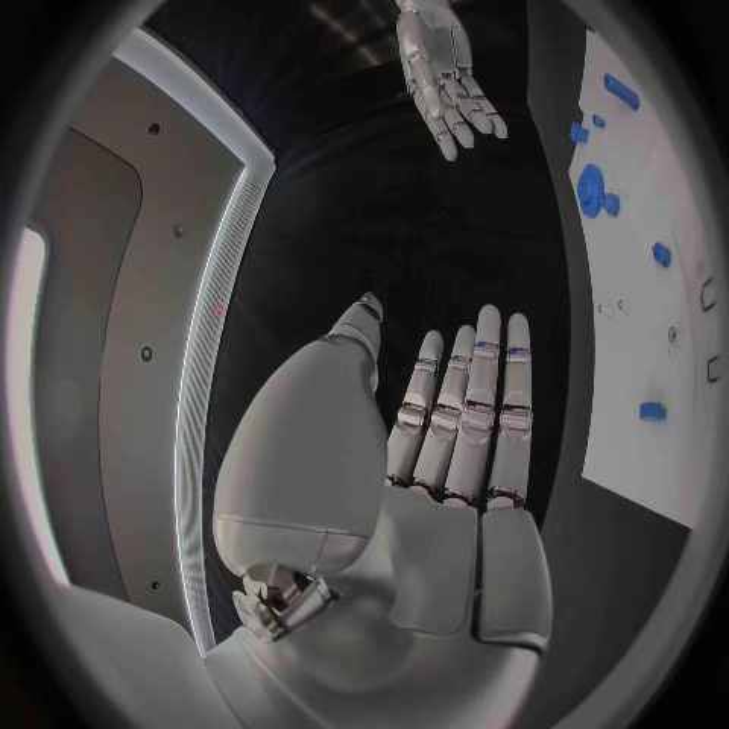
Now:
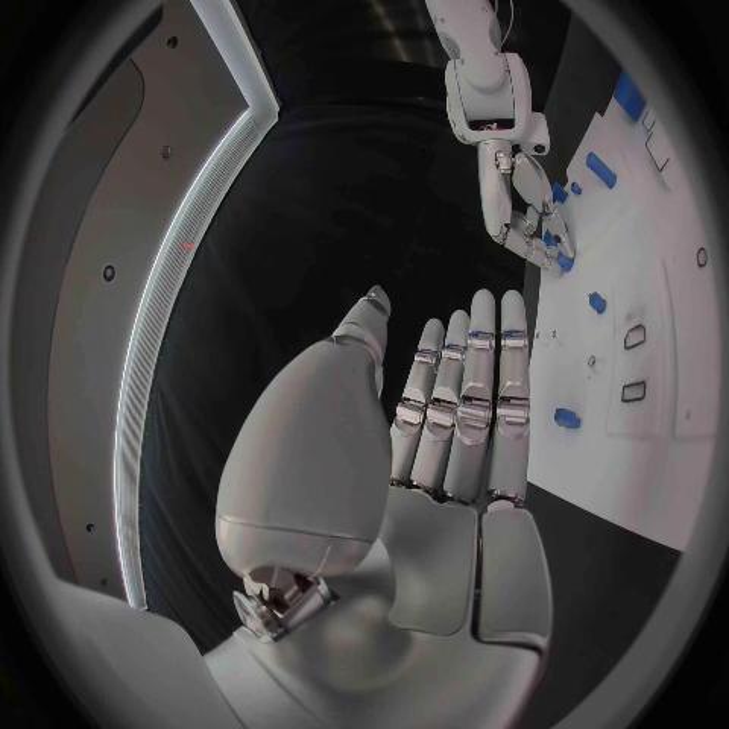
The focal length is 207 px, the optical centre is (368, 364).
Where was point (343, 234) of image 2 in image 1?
[364, 257]
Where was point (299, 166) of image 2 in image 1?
[307, 203]
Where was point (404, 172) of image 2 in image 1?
[410, 173]
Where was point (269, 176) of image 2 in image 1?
[280, 223]
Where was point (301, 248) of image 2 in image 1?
[325, 283]
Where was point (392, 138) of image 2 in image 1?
[390, 144]
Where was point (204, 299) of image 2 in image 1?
[241, 357]
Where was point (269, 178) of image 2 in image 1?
[281, 224]
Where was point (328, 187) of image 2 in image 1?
[339, 214]
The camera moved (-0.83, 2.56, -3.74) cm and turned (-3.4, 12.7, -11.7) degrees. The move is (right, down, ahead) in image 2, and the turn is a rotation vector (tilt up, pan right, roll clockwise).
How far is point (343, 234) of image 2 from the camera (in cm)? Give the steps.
Match in image 1: (364, 257)
Lens distortion: too large to triangulate
Depth by eye ~ 71.3 cm
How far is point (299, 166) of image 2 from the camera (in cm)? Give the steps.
Match in image 1: (307, 203)
Lens distortion: too large to triangulate
Depth by eye ~ 82.1 cm
